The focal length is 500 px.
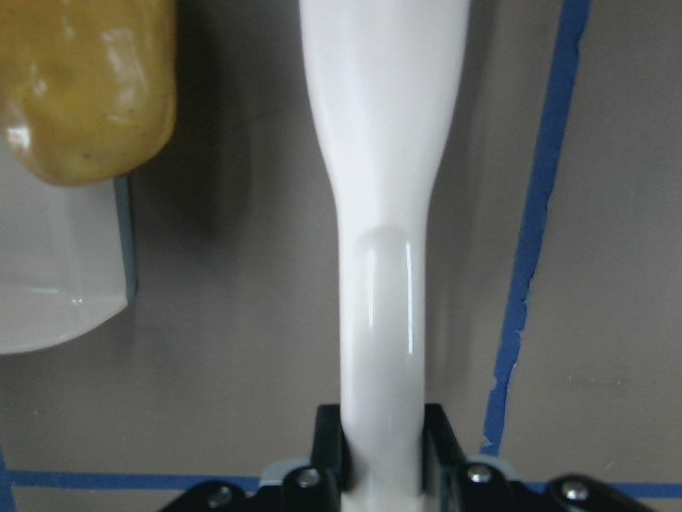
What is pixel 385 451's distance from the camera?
0.131 metres

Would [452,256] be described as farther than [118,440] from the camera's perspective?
No

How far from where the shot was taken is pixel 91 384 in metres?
0.223

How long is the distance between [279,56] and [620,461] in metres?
0.245

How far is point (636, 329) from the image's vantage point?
21.7 cm

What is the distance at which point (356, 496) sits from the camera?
0.132 metres

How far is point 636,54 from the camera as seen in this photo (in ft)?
0.579

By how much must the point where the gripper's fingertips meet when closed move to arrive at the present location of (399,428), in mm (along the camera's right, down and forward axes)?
(3, -12, -29)

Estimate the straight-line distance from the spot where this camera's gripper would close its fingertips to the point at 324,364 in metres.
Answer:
0.065

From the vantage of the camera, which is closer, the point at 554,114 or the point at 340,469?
the point at 340,469

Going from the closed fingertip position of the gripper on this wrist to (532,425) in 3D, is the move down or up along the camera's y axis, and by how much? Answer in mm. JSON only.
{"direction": "down", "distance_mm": 22}

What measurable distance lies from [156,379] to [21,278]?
2.73 inches

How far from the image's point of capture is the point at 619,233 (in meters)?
0.201

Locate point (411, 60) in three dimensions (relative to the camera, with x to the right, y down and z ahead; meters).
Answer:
(0.016, -0.046, 0.116)

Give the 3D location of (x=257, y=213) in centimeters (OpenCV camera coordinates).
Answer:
(-3.4, -1.7, 19.5)

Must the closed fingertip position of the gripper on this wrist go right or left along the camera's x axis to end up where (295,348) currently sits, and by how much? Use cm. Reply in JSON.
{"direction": "left", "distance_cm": 3.3}

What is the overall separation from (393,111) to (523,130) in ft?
0.289

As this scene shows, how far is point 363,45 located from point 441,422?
0.342ft

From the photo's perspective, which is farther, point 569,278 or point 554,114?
point 569,278

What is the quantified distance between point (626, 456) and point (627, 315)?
0.262ft

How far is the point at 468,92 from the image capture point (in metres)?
0.180

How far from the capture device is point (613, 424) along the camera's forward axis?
0.772 feet

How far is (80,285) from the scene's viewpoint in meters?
0.204

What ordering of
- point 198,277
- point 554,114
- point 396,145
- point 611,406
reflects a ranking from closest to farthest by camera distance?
point 396,145
point 554,114
point 198,277
point 611,406

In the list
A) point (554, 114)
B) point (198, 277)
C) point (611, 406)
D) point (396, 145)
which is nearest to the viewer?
point (396, 145)

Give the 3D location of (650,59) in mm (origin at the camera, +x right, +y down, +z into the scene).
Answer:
(111, -72, 177)

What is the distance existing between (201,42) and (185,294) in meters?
0.099
